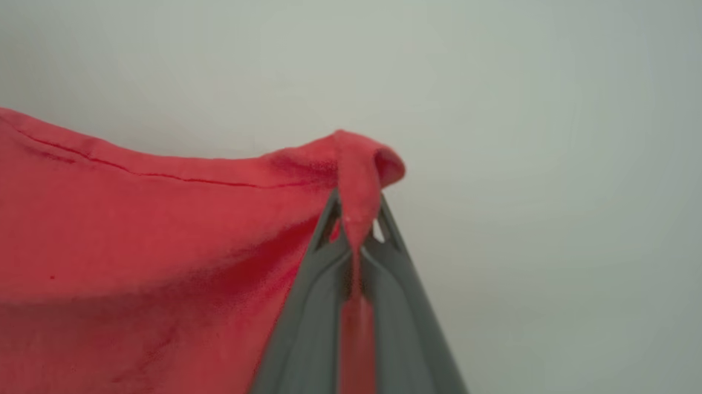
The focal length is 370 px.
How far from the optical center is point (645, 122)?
301 millimetres

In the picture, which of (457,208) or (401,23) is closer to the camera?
(401,23)

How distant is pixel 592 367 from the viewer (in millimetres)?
402

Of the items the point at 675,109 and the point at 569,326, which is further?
the point at 569,326

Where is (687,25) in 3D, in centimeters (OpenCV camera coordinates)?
(26.9, -13.6, 26.7)

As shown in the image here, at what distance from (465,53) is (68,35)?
15.79 inches

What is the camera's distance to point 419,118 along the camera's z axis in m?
0.34

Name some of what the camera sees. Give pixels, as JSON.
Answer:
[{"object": "garment", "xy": [67, 237]}]

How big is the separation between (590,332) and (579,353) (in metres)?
0.03

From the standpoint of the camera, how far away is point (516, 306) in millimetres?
391

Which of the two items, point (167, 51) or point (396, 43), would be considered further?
point (167, 51)

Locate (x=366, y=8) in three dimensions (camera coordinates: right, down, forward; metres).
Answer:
(0.013, -0.170, 0.314)

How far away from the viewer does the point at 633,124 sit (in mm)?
303

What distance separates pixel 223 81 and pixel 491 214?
30.5 centimetres

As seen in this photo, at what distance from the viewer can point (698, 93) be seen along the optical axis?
0.28 meters

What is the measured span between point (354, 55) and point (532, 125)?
0.574 ft

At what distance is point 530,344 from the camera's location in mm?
401

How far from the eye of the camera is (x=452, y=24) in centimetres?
30.5
